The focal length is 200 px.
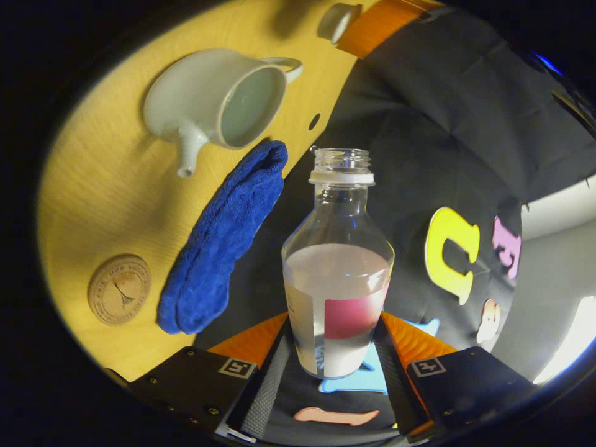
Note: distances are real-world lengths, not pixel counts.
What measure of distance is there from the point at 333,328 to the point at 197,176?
0.191 meters

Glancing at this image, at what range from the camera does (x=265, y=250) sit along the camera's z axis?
47.9 centimetres

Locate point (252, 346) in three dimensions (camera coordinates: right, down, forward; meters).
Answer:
(-0.028, 0.075, 0.088)

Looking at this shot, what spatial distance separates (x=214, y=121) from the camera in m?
0.073

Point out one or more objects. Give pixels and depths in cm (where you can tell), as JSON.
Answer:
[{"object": "teapot", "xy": [213, 102], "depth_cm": 6.6}, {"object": "lid", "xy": [337, 18]}, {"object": "coaster", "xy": [119, 289]}, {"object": "bottle", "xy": [337, 267], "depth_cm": 7.6}]

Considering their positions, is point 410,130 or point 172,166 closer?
point 172,166

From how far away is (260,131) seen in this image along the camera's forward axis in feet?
0.407

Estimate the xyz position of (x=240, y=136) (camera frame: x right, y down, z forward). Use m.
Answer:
(-0.039, -0.062, 0.112)

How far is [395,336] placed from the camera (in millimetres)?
85

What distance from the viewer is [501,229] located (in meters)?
0.509

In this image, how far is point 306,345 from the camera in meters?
0.100

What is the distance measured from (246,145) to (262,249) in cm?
38.9

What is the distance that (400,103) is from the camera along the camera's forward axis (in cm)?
46.0

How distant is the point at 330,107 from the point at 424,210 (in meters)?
0.475

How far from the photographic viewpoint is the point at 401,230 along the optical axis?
0.563 m

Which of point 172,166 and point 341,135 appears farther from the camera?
point 341,135

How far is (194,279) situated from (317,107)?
459 mm

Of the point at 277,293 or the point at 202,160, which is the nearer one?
the point at 202,160
